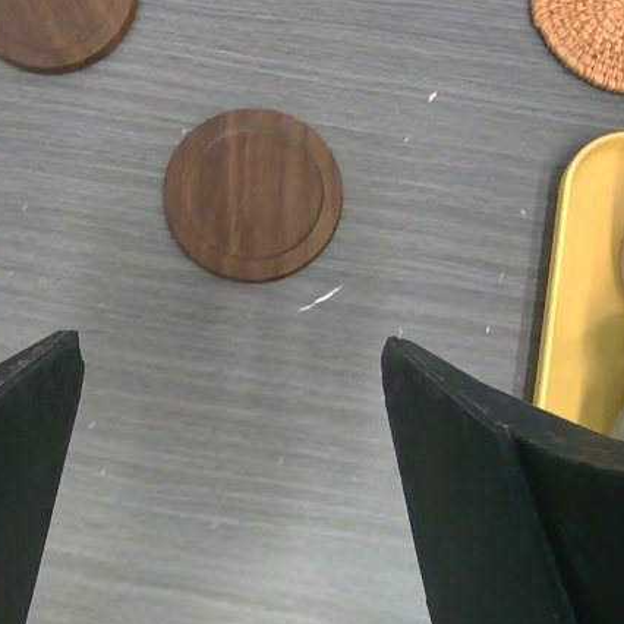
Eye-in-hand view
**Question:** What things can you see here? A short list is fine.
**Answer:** Round wooden discs, a woven mat, a yellow tray, dark gripper fingers, a grey surface

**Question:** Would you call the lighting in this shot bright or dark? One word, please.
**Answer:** Bright

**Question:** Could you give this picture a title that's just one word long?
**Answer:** Tabletop

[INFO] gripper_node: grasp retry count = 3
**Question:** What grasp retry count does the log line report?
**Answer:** The log line reports a grasp retry count of 3.

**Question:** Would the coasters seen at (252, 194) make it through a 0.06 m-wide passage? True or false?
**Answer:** false

